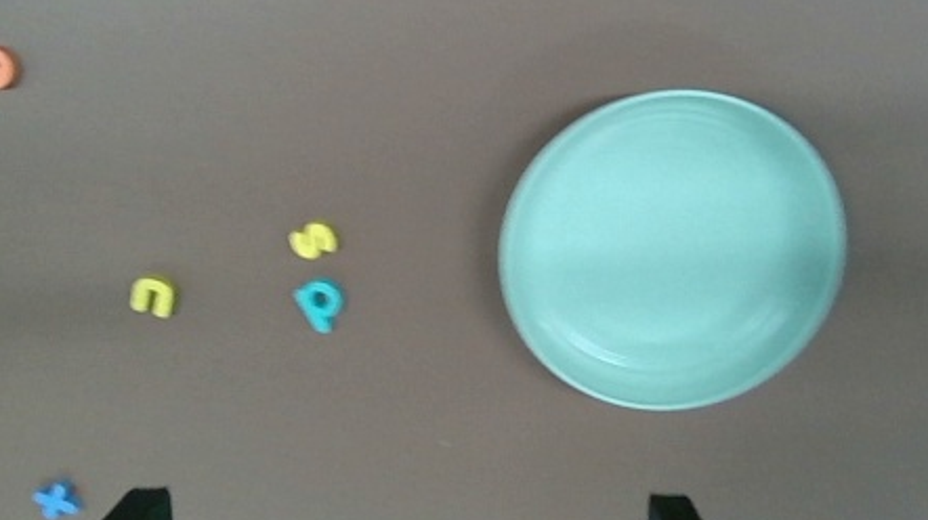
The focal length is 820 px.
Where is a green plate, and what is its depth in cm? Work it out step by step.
Position in the image: (672, 240)
Edges: (500, 249), (845, 249)
Size in the image = 845 - 500 = 345 px
Actual size ~ 20.0 cm
Depth = focal length * actual size / size in the image = 820 * 20.0 / 345 = 47.5 cm
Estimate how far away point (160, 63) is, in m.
0.473
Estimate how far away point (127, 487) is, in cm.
55.7
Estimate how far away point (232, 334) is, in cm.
52.2
